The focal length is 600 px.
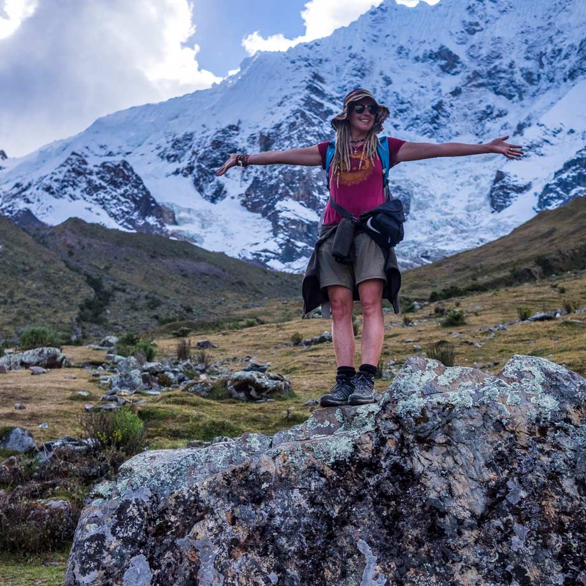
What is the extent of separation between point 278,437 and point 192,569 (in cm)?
87

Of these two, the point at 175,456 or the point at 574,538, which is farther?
the point at 175,456

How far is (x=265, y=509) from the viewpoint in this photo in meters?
2.76

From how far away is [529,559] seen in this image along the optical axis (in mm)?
2541

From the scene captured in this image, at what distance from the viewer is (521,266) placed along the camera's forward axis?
106 ft

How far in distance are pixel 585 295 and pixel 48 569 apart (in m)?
17.6

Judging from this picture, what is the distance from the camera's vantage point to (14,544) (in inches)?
176

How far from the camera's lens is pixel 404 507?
2.72 metres

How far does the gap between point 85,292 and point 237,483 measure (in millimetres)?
43691

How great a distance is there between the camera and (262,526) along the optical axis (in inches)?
107

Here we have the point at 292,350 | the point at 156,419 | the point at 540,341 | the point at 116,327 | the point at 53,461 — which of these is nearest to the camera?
the point at 53,461

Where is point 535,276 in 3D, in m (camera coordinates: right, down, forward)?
(11.73, -0.78, 28.88)

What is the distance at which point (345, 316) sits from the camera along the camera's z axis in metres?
4.18

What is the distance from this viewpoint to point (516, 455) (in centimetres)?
275

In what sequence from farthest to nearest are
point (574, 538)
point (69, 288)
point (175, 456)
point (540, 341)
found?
point (69, 288), point (540, 341), point (175, 456), point (574, 538)

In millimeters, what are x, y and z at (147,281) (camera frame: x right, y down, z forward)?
(-14171, -1147, 58219)

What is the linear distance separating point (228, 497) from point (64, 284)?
4460 cm

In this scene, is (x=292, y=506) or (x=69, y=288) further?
(x=69, y=288)

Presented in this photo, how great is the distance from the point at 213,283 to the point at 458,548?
224 ft

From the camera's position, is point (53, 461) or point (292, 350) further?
point (292, 350)

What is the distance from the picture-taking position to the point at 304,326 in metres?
22.0

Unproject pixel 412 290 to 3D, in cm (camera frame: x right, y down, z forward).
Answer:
(744, -14, 3725)

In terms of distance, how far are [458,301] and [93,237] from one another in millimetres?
58367
